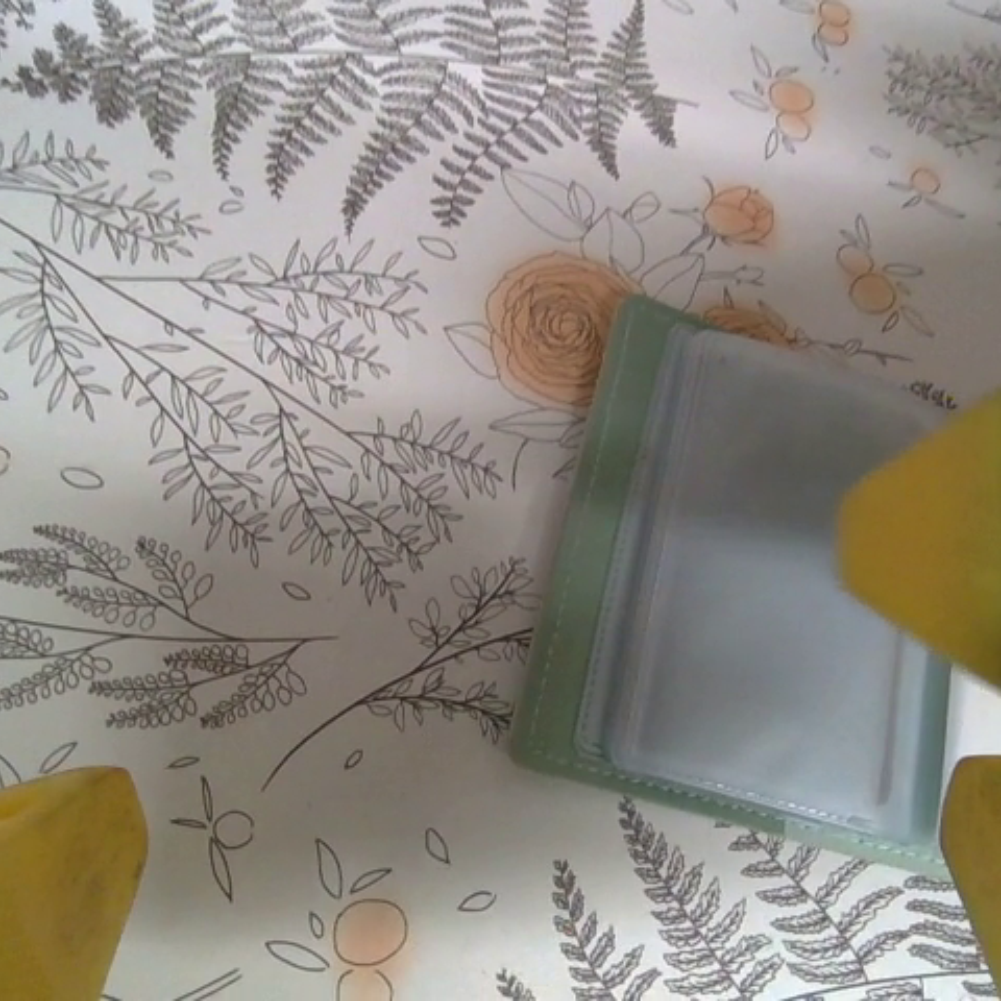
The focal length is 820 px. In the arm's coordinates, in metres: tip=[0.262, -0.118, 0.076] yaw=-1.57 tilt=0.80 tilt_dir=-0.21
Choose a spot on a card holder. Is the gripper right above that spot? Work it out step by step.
Card holder: at (751, 605)
Going straight down, the gripper lands at: (473, 792)
Offset right in the image ≈ 0.056 m
Offset up in the image ≈ 0.036 m
Image right, in the arm's axes = (cos(yaw), sin(yaw)) = (cos(-1.57), sin(-1.57)) = (0.001, -1.000)
Image up, in the arm's axes = (-sin(yaw), cos(yaw)) = (1.000, 0.001)
Move = offset right * image right + offset up * image up = 0.056 * (0.001, -1.000) + 0.036 * (1.000, 0.001) = (0.036, -0.056) m
Goal = tip + move = (0.262, -0.118) + (0.036, -0.056) = (0.298, -0.174) m
Distance to move = sqrt(0.036^2 + (-0.056)^2) = 0.067 m
Lined up (within 0.02 m)? 0.067 >= 0.02, so no
